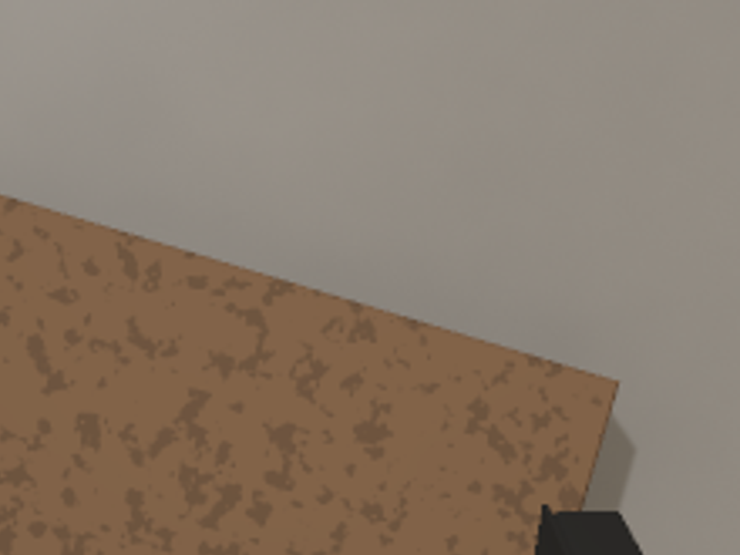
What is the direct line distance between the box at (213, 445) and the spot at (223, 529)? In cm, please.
Around 1.6 cm

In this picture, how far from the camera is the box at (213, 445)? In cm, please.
Around 17.9 cm

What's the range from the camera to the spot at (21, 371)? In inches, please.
Around 7.1 in

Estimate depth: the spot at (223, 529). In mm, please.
Around 177 mm

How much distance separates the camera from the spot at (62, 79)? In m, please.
Around 0.210 m

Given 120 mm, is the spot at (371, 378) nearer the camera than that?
No

